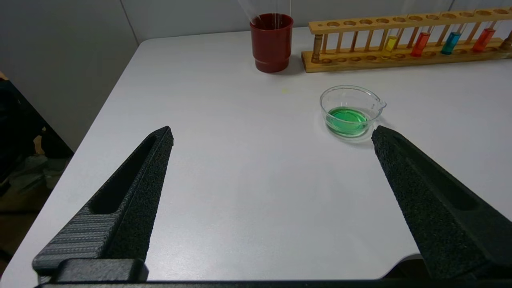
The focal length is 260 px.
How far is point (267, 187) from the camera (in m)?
0.33
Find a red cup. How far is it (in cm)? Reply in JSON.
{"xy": [271, 38], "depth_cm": 46.4}
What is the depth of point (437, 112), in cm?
40.3
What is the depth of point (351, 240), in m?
0.27
